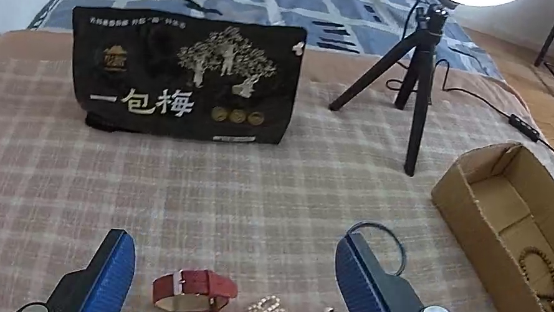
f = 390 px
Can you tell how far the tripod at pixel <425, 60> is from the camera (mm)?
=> 396
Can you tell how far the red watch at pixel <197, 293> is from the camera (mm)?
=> 255
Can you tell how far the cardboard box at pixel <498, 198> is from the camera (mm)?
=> 416
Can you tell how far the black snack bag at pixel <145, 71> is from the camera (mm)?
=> 382
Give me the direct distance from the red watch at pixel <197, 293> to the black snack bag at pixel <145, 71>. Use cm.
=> 22.7
